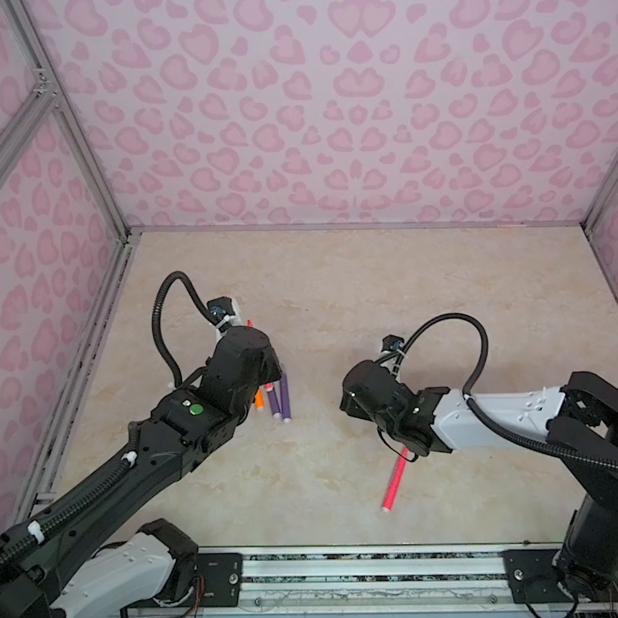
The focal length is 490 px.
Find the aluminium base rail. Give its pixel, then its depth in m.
(445, 580), 0.757 m
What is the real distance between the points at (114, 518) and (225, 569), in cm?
35.5
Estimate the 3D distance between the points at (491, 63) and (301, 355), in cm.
68.8
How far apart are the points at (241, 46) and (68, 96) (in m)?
0.366
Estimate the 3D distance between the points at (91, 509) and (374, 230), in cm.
89.5
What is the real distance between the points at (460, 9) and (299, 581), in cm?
99.7
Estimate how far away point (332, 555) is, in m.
0.779
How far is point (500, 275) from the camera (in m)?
1.139
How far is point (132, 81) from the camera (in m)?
0.969
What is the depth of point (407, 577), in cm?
75.8
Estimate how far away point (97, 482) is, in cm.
48.1
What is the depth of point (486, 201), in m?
1.219
